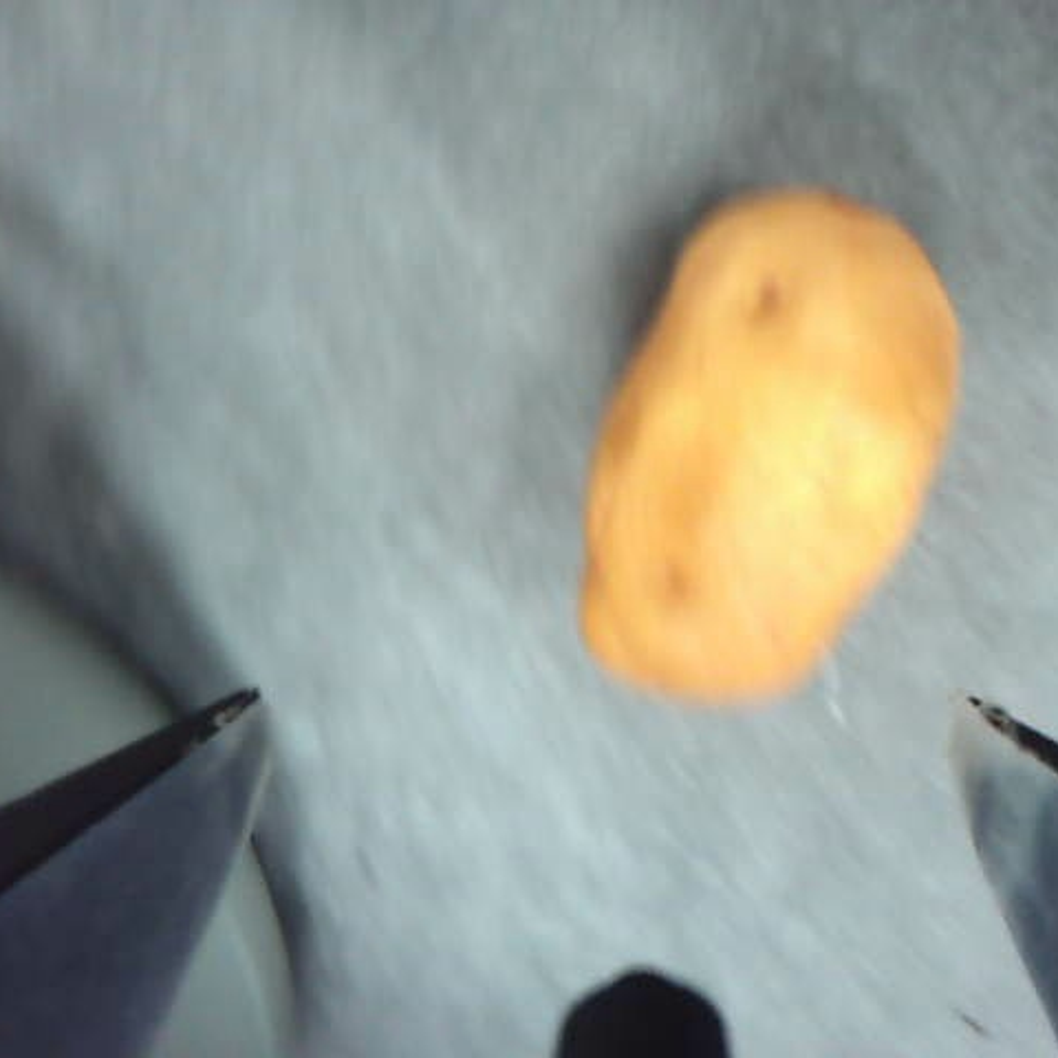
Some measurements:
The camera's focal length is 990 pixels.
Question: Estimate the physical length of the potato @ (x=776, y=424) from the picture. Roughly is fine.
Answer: 10 centimeters

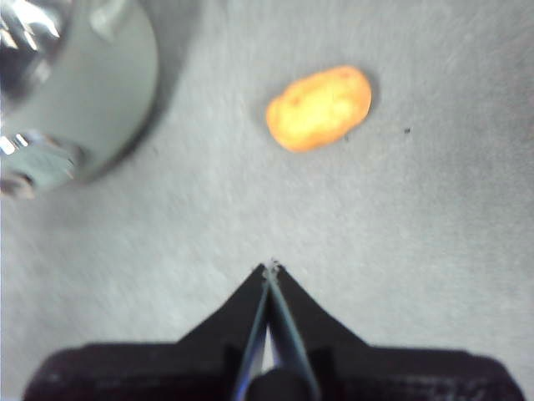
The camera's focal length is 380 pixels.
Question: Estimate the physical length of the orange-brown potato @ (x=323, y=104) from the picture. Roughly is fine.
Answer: 9 centimeters

